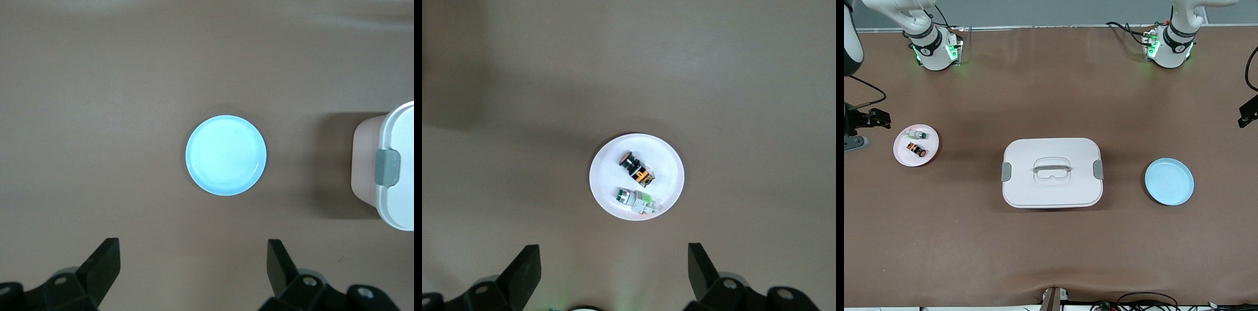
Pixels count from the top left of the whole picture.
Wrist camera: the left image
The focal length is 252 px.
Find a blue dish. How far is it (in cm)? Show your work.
Position in the image: (226, 156)
Edge pixels: (185, 155), (266, 155)
Apparent size = 266 - 185 = 81 px
Real size ~ 18.9 cm
Depth = focal length * real size / apparent size = 252 * 18.9 / 81 = 58.8 cm
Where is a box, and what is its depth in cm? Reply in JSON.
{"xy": [388, 168], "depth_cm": 44.3}
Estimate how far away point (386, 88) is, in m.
0.584
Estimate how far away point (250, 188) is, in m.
0.604
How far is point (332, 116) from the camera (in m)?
0.589
